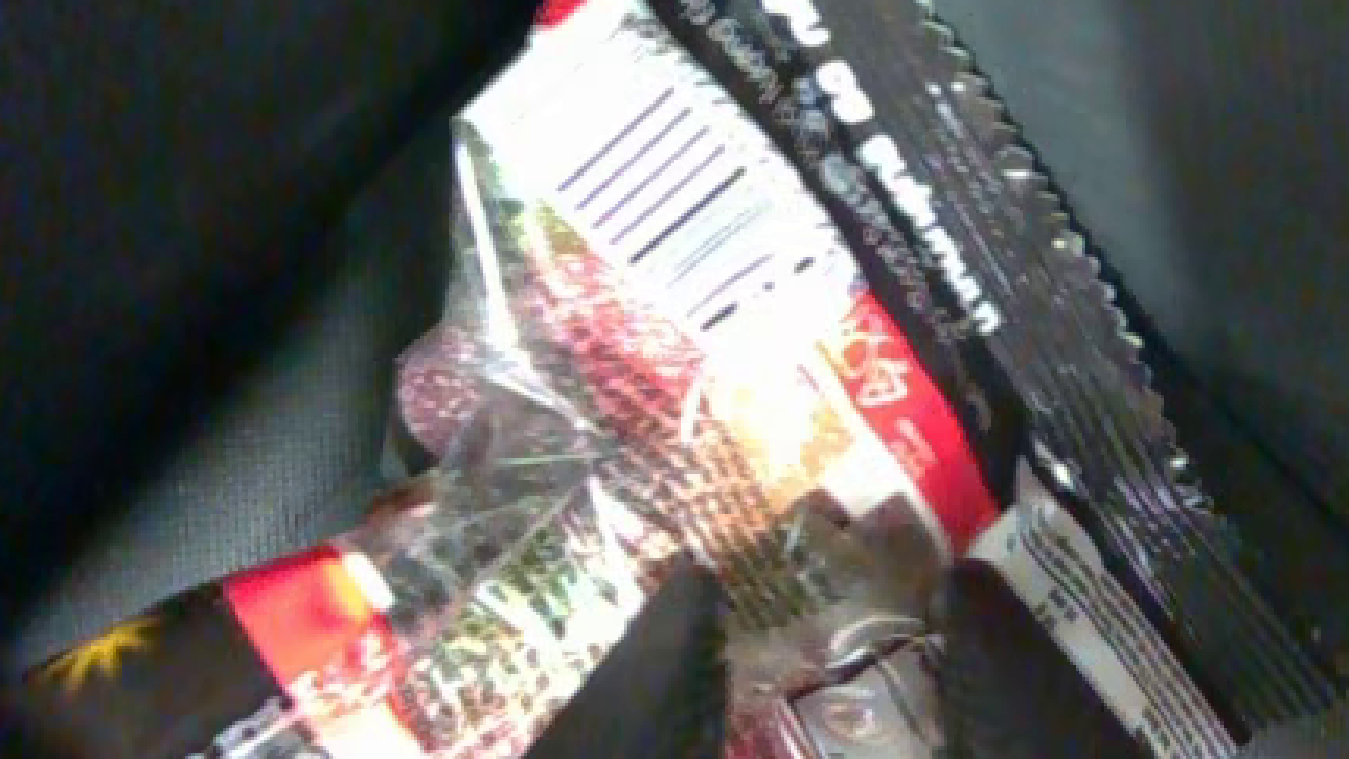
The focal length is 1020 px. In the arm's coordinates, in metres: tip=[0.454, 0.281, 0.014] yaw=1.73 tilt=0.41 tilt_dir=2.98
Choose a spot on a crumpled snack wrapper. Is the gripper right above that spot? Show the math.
Crumpled snack wrapper: at (760, 531)
Where the gripper would land: (813, 645)
Gap right in the image ≈ -0.005 m
Gap up in the image ≈ 0.011 m
Image right, in the arm's axes = (cos(yaw), sin(yaw)) = (cos(1.73), sin(1.73)) = (-0.159, 0.987)
Image up, in the arm's axes = (-sin(yaw), cos(yaw)) = (-0.987, -0.159)
Move = gap right × image right + gap up × image up = -0.005 × (-0.159, 0.987) + 0.011 × (-0.987, -0.159) = (-0.010, -0.007) m
Goal = tip + move = (0.454, 0.281) + (-0.010, -0.007) = (0.444, 0.274) m
Length of the move = √((-0.010)² + (-0.007)²) = 0.012 m
Lined up (within 0.02 m)? 0.012 < 0.02, so yes
